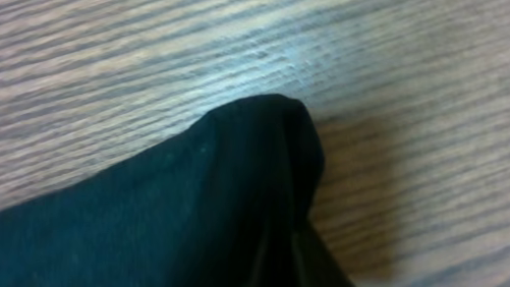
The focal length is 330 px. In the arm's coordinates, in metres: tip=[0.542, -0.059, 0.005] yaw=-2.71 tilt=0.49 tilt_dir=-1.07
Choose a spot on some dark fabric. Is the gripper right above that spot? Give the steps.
Dark fabric: pixel (184, 223)
Spot straight below the gripper: (278, 223)
Error right in the image ≈ -0.029 m
Error up in the image ≈ 0.000 m
Image right, in the arm's axes = (cos(yaw), sin(yaw)) = (cos(-2.71), sin(-2.71)) = (-0.908, -0.418)
Image up, in the arm's axes = (-sin(yaw), cos(yaw)) = (0.418, -0.908)
Move = error right * image right + error up * image up = -0.029 * (-0.908, -0.418) + 0.000 * (0.418, -0.908) = (0.026, 0.012) m
Target = tip + move = (0.542, -0.059) + (0.026, 0.012) = (0.568, -0.047) m
Distance to move = sqrt(0.026^2 + 0.012^2) = 0.029 m
Lined up (within 0.02 m)? 0.029 >= 0.02, so no
